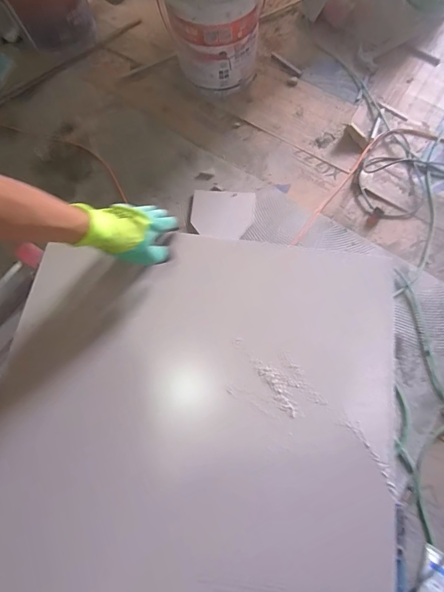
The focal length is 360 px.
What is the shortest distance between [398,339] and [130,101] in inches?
44.12

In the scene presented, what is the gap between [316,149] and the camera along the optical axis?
1.093 m

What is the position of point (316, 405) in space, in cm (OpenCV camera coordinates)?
(14.5, 16.6, 55.5)

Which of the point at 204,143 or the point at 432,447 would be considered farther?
the point at 204,143

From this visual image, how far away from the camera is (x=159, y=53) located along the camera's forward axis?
122.1 centimetres

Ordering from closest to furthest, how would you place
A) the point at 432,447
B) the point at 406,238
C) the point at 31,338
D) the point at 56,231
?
the point at 56,231, the point at 31,338, the point at 432,447, the point at 406,238

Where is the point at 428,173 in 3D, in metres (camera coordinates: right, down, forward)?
(0.621, -0.366, 1.024)

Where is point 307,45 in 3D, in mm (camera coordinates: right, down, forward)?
(298, -866, 1185)

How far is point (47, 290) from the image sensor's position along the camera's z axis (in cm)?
62.7

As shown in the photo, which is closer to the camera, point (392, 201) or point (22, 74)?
point (392, 201)

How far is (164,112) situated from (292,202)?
536mm

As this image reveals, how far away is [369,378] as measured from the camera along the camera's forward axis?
22.27 inches

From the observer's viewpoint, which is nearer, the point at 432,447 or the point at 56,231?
the point at 56,231

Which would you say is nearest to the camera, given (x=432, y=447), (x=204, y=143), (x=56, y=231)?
(x=56, y=231)

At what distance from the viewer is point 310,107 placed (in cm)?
112.3

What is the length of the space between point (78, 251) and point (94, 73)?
0.909m

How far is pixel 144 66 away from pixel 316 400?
48.71 inches

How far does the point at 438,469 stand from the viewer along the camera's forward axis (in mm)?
832

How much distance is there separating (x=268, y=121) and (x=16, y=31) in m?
0.926

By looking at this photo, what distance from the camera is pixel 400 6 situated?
3.939 ft

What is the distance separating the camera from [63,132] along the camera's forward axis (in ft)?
3.790

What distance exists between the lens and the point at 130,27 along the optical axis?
123.1cm

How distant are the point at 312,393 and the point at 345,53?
46.00 inches
